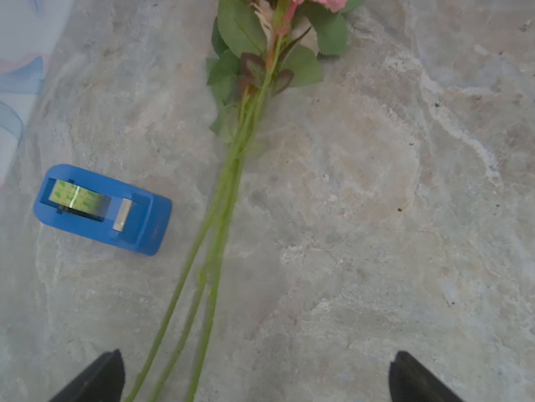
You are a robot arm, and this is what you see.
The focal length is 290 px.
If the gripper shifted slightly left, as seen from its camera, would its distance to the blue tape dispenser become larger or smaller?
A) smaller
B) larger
A
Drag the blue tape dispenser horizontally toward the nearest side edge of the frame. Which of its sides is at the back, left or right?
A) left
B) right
B
